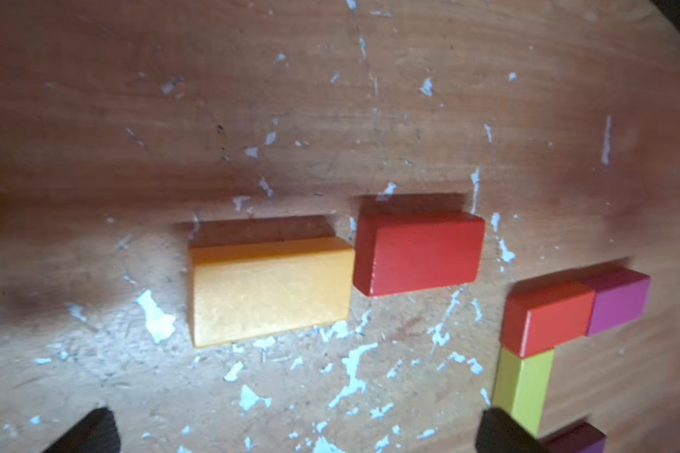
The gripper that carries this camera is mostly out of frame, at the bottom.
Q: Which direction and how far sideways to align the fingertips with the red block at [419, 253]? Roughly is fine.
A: 0.05 m right
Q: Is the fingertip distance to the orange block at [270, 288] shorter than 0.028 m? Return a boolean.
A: false
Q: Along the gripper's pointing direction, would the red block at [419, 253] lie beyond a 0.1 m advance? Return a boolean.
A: false
